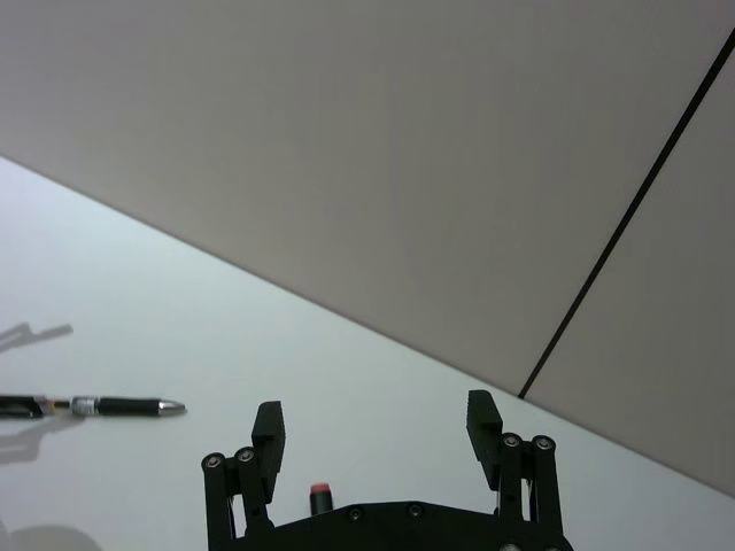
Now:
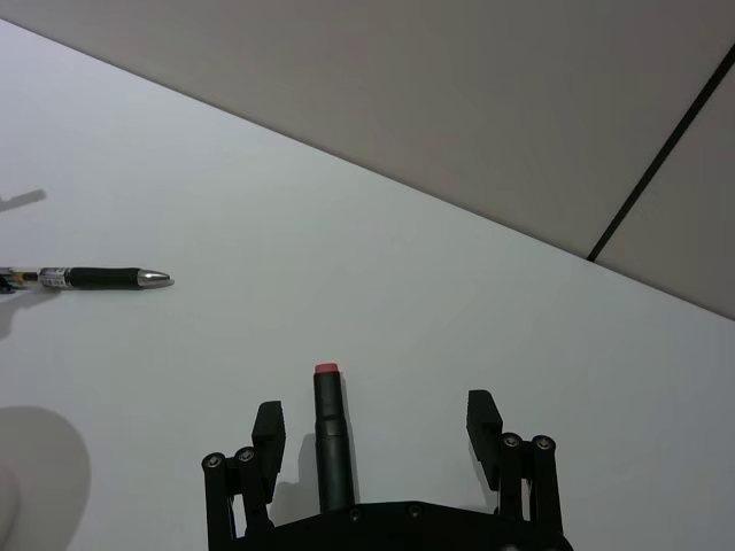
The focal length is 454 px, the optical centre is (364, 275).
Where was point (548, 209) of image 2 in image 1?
[485, 355]
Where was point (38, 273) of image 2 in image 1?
[70, 402]
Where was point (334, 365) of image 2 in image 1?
[326, 485]
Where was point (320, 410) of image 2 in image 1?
hidden
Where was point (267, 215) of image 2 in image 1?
[263, 353]
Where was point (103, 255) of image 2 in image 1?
[123, 385]
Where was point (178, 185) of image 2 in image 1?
[188, 325]
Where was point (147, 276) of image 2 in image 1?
[166, 405]
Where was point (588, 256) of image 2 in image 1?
[519, 394]
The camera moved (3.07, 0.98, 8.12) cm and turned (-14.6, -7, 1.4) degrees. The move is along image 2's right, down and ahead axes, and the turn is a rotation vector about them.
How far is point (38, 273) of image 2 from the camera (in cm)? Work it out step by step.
Match in image 1: (70, 402)
Lens distortion: small
With the camera's turn undone = (70, 402) rotated by (14.6, 7, -1.4) degrees = (154, 285)
Parallax in x = 154 - 38 = 116 px
Pixels from centre = 154 - 364 = -210 px
Depth = (focal length * move right - pixels from centre * move ahead) / parallax = (454 * 3.07 - (-210) * 8.12) / 116 = (1393.78 - (-1705.2)) / 116 = 3098.98 / 116 = 26.7 cm
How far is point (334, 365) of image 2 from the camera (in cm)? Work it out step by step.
Match in image 1: (326, 485)
Lens distortion: small
With the camera's turn undone = (326, 485) rotated by (14.6, 7, -1.4) degrees = (386, 357)
Parallax in x = 386 - 334 = 52 px
Pixels from centre = 386 - 364 = 22 px
Depth = (focal length * move right - pixels from centre * move ahead) / parallax = (454 * 3.07 - 22 * 8.12) / 52 = (1393.78 - 178.64) / 52 = 1215.14 / 52 = 23.4 cm
